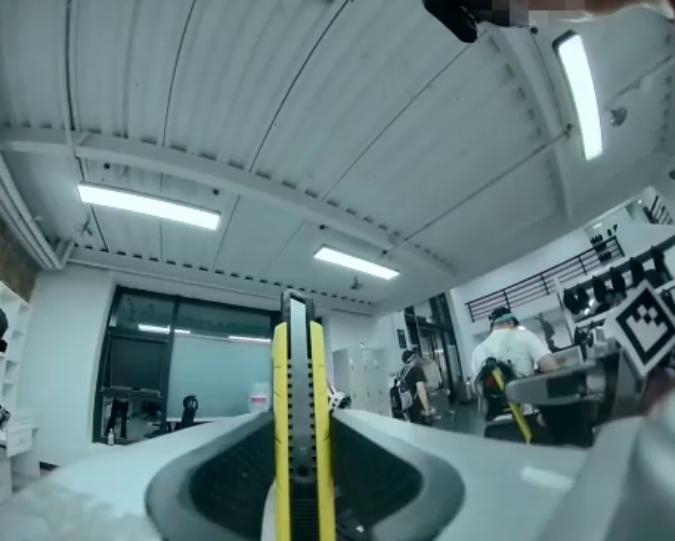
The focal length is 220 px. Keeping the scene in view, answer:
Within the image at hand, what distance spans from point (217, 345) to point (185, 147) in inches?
106.63

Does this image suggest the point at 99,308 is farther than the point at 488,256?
No

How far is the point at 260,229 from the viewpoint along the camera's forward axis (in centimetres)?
237.2

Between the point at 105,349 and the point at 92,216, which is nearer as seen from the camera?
the point at 92,216

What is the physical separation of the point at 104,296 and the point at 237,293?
6.239 feet

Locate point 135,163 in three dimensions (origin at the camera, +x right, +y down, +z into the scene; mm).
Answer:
(-1400, -841, 1149)

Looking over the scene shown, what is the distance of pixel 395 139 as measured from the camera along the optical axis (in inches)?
65.54

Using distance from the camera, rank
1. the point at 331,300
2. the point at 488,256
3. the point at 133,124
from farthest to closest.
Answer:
the point at 331,300
the point at 488,256
the point at 133,124

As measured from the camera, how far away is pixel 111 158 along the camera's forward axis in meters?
1.047

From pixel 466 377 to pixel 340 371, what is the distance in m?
4.171

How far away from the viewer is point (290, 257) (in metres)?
2.926

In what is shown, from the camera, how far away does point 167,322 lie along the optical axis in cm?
257.8

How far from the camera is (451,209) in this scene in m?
2.429

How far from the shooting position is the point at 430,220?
8.444 feet

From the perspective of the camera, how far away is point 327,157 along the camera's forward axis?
1.739m

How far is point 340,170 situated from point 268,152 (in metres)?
0.616

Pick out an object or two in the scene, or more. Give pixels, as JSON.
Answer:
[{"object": "utility knife", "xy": [300, 463]}]

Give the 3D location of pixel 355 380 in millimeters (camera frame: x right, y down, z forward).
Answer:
(320, 1704, 3253)
